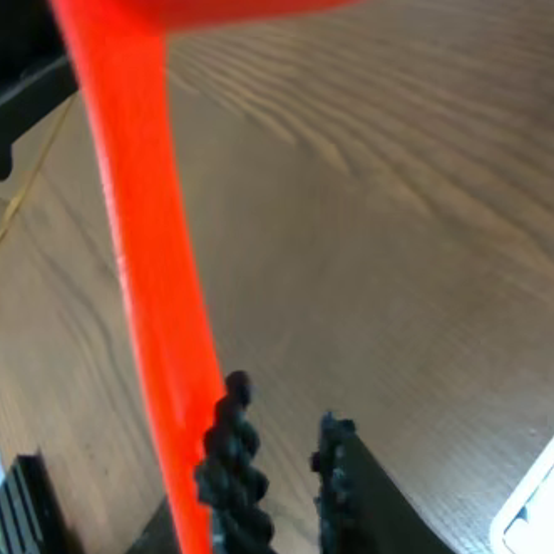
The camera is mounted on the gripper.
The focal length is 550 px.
If you had to point to where the orange scoop located at column 119, row 17 isn't, would you point left or right of centre?
Answer: Right.
The orange scoop located at column 119, row 17 would end up on which side, right or left, if the picture were turned through 360°?
Answer: Left.
